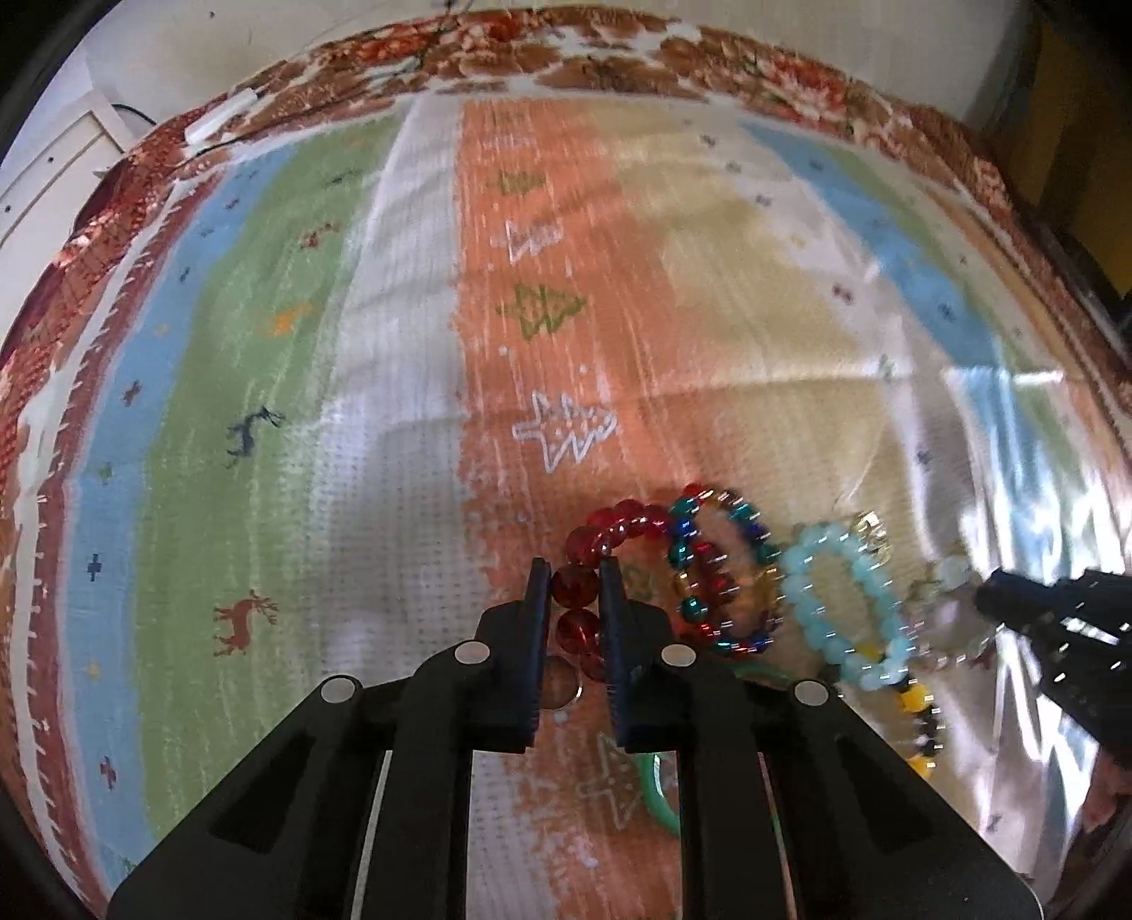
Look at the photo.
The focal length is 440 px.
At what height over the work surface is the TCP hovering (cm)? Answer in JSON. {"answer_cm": 2.0}
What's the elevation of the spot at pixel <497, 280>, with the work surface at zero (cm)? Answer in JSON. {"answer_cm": 0.0}
